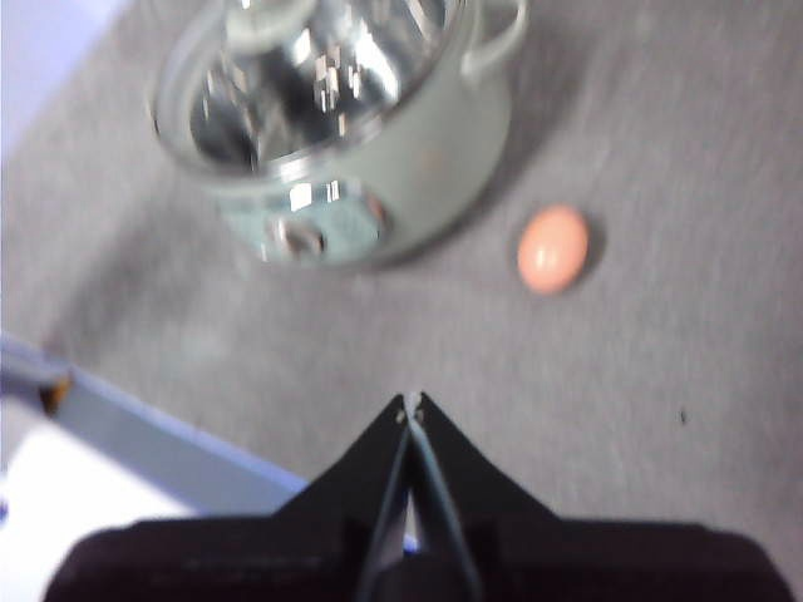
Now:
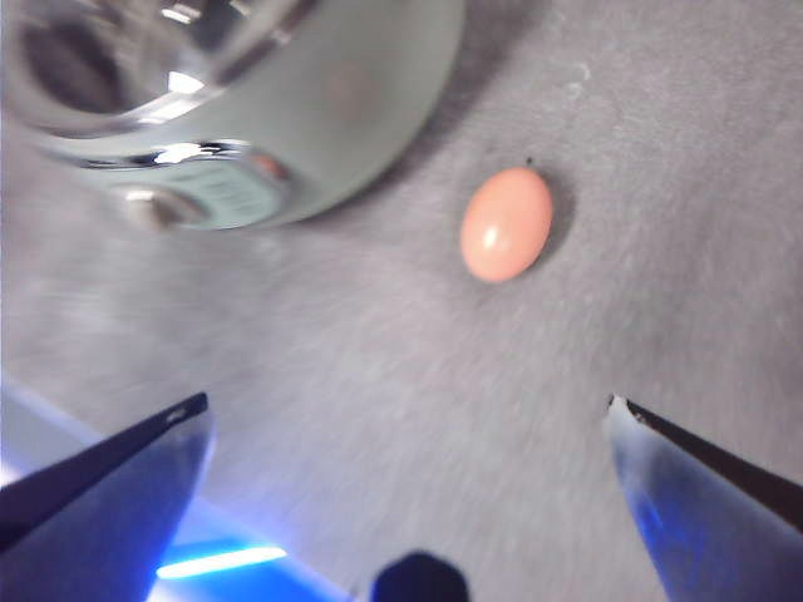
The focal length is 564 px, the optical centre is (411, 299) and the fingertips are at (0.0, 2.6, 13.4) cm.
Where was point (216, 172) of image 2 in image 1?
[336, 208]
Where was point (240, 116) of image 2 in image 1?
[358, 169]
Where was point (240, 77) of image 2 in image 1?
[361, 141]
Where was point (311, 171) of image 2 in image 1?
[403, 214]
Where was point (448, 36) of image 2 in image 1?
[501, 129]
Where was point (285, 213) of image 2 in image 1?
[382, 248]
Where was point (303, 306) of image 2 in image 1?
[390, 325]
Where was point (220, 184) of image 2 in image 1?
[338, 218]
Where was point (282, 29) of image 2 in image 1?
[391, 114]
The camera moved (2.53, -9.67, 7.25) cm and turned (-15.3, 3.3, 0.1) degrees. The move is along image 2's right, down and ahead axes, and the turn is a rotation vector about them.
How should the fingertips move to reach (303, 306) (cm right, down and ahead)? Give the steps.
In image 1: (390, 325)
Lens distortion: small
With the camera's turn undone = (390, 325) rotated by (15.3, -3.3, -0.1) degrees = (356, 172)
Parallax in y = 172 - 306 = -134 px
Pixels from centre = 172 - 299 = -127 px
Depth = (focal length * move down - pixels from centre * move ahead) / parallax = (564 * (-9.67) - (-127) * 7.25) / (-134) = (-5453.88 - (-920.75)) / (-134) = -4533.13 / (-134) = 33.8 cm
Right of the camera = (x - centre x) * depth / focal length = (303 - 411) * 33.8 / 564 = -6.5 cm
Down from the camera = (y - centre y) * depth / focal length = (306 - 299) * 33.8 / 564 = 0.4 cm
From the fingertips = (right, down, depth) - fingertips = (-6.5, 0.4, 33.8) - (0.0, 2.6, 13.4) = (-6.5, -2.2, 20.4) cm
Between the fingers? no
